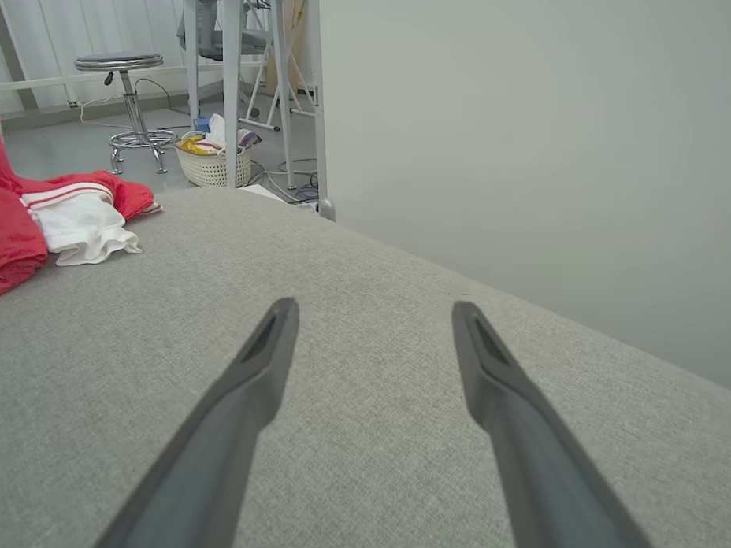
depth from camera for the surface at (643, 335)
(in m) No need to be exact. ~0.47 m
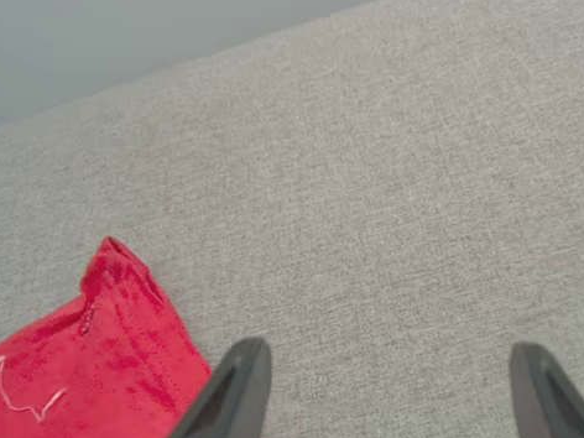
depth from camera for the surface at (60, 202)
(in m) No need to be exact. ~0.32 m
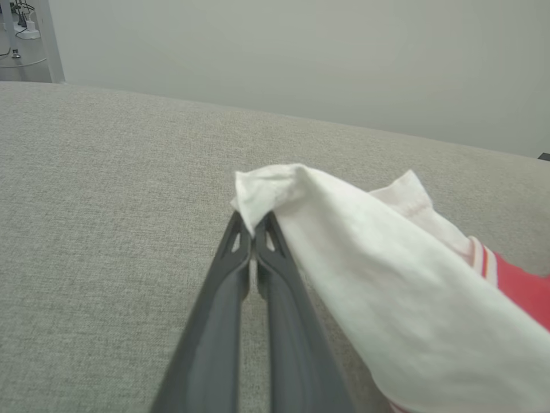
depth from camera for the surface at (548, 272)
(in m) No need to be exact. ~0.24 m
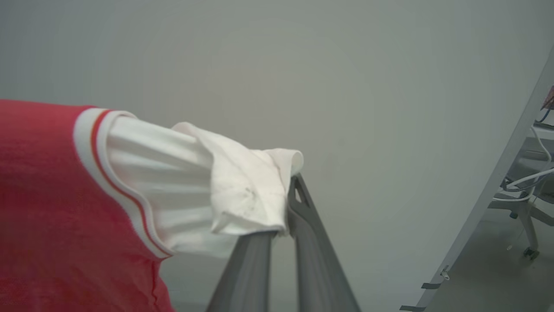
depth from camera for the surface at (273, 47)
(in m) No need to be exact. ~0.33 m
